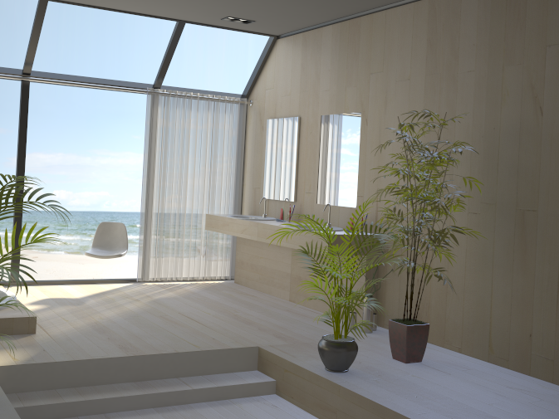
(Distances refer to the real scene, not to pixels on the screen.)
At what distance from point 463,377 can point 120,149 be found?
558 inches

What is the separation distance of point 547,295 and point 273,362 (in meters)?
1.87

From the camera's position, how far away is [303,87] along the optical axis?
7432mm

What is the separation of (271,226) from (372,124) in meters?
1.34

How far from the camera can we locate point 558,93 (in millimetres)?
4750

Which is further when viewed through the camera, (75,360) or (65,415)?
(75,360)

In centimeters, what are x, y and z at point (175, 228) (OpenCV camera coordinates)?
(-114, 21, 807)

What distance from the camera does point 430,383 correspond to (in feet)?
15.1

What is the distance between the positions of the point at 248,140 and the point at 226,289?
68.7 inches

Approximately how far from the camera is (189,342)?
17.5ft

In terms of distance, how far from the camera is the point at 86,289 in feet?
24.0

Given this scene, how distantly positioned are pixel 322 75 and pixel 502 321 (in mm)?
3096

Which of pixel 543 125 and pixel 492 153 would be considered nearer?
pixel 543 125

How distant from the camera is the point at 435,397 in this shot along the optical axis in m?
4.32

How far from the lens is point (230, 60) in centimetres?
1831

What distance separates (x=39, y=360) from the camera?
461cm

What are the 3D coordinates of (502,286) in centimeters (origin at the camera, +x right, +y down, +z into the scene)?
(154, 53, 514)

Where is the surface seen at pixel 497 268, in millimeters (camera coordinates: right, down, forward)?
(1522, 408, 5180)

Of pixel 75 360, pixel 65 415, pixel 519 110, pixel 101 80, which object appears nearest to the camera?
pixel 65 415

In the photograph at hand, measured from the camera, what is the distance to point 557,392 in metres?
4.58

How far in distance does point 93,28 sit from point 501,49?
14.0 meters

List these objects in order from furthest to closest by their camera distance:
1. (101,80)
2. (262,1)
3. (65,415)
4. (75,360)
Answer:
(101,80)
(262,1)
(75,360)
(65,415)

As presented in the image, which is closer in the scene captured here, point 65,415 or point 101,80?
point 65,415
